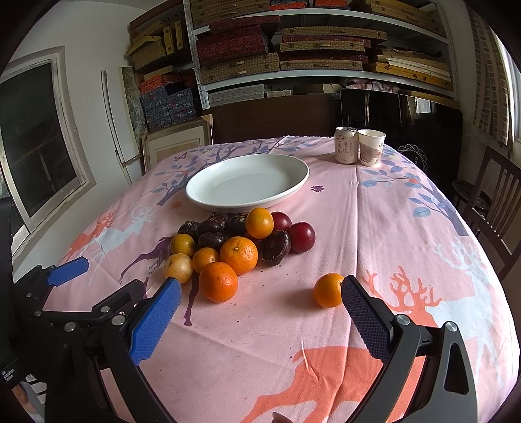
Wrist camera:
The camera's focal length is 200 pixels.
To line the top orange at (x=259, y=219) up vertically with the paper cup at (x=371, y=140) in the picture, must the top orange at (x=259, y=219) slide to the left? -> No.
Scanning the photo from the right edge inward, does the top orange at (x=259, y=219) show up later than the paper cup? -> Yes.
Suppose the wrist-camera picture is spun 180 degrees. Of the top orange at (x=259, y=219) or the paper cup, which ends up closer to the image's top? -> The top orange.
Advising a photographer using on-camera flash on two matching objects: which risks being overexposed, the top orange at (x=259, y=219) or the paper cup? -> The top orange.
